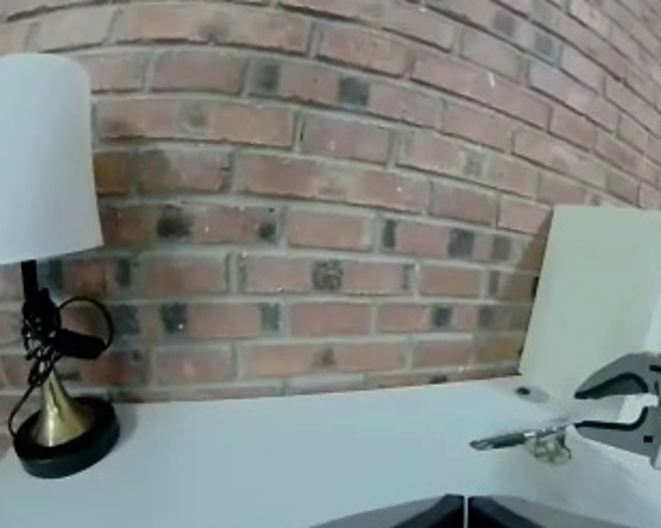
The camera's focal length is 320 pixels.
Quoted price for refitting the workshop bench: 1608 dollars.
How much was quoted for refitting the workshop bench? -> 1608 dollars
Give me the depth of the point at 610,295. -> about 12.7 inches
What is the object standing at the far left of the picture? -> A table lamp
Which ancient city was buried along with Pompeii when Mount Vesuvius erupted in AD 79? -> Herculaneum was buried along with Pompeii in that eruption.
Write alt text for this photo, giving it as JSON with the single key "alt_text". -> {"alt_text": "A robot's-eye view of a white surface against a brick wall, with a lamp on the left and a gripper on the right."}
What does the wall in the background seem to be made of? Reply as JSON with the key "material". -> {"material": "brick"}
